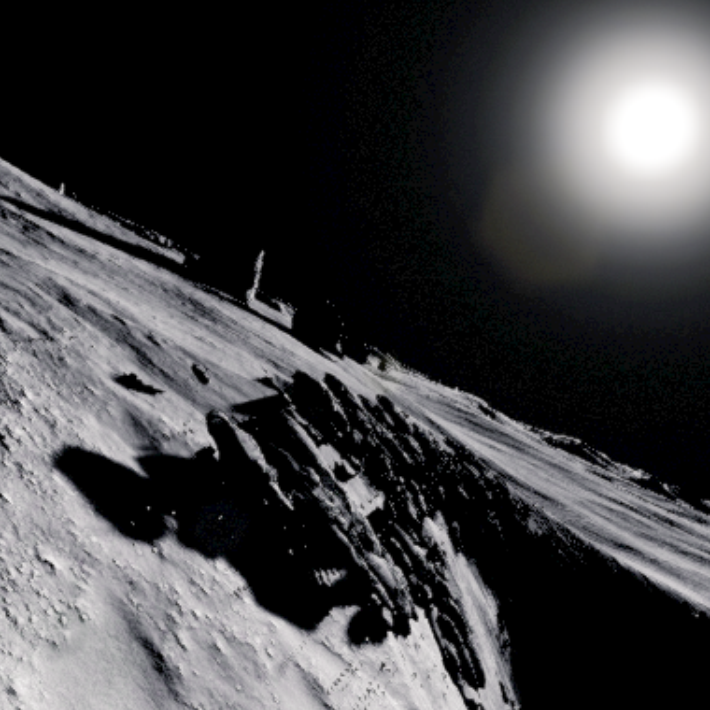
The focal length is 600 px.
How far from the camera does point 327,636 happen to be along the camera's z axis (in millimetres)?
6626

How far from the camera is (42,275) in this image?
567 inches

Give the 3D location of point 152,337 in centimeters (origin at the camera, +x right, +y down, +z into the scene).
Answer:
(-479, -37, 1390)

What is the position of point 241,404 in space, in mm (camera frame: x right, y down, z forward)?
(-2534, 1138, 13052)

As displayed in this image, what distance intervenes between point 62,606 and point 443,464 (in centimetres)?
2611

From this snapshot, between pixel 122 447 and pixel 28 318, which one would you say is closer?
pixel 122 447

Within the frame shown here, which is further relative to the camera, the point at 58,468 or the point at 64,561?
the point at 58,468

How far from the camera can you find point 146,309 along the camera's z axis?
19000 mm

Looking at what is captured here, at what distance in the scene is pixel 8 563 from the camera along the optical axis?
11.7 feet

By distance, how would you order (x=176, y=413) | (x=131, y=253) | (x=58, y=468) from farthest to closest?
(x=131, y=253) > (x=176, y=413) > (x=58, y=468)

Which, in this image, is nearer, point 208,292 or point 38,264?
point 38,264

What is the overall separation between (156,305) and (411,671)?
17.1 metres

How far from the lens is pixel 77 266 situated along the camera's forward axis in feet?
74.5

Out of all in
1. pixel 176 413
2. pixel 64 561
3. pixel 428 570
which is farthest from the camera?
pixel 428 570

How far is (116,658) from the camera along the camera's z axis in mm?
3630

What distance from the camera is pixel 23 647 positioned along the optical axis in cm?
312

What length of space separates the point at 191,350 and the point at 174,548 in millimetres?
9919

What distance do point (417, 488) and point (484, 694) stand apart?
6.84m

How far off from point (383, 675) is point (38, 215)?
39390 mm

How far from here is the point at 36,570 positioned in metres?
3.72

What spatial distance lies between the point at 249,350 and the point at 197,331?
403 cm

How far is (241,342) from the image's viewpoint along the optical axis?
24.5 meters

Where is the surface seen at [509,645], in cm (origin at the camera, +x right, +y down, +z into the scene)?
(654, 1243, 2451)
